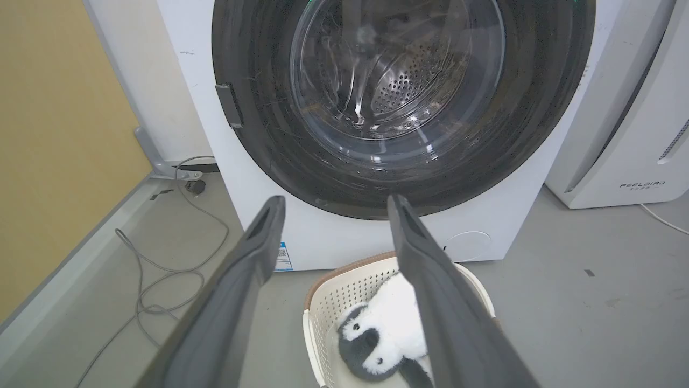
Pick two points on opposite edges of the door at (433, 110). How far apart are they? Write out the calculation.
Physical size ≈ 48.7 cm
Edges: (223, 110), (564, 110)
Size in the image = 564 - 223 = 341 px
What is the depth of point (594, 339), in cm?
51.1
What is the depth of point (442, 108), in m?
0.446
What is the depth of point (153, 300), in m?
0.672
